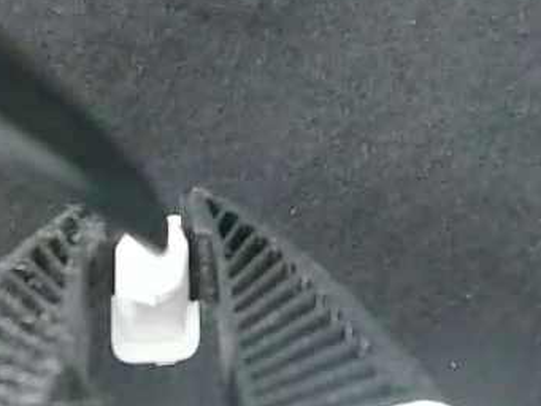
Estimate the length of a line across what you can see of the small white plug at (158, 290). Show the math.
True size ≈ 1.2 cm
Edge pixels: (113, 290), (189, 290)
Size in pixels = 189 − 113 = 76 px
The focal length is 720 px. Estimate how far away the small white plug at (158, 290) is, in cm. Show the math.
Depth = focal length × true size ÷ size in pixels = 720 × 1.2 ÷ 76 = 11.4 cm
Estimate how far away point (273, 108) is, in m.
0.177
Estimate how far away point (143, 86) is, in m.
0.180
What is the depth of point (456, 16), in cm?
17.9
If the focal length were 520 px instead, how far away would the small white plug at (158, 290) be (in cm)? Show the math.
Depth = focal length × true size ÷ size in pixels = 520 × 1.2 ÷ 76 = 8.2 cm
